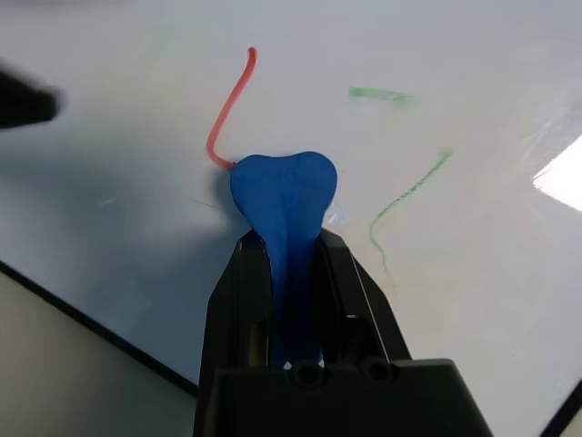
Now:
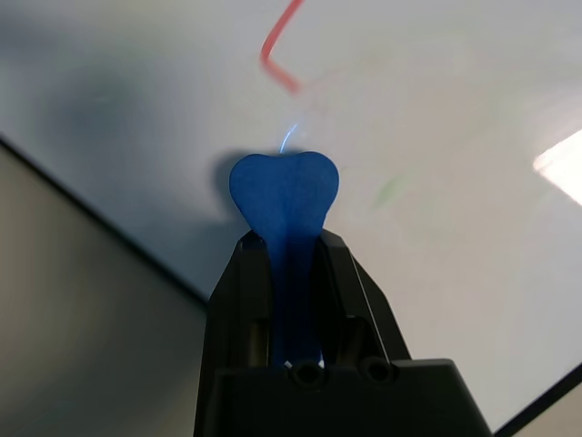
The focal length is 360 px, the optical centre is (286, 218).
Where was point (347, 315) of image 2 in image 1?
on the gripper
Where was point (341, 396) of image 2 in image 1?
on the gripper
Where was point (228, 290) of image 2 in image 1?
on the gripper
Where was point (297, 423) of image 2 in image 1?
on the gripper
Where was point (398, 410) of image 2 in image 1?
on the gripper
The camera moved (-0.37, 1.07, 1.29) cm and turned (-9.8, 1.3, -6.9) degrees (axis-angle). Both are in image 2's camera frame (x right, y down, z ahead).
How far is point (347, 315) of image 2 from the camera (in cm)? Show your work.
In image 1: it moves with the camera, so can't triangulate
Depth ≈ 8.6 cm
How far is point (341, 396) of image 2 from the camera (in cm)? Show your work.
In image 1: it moves with the camera, so can't triangulate
Depth ≈ 6.3 cm
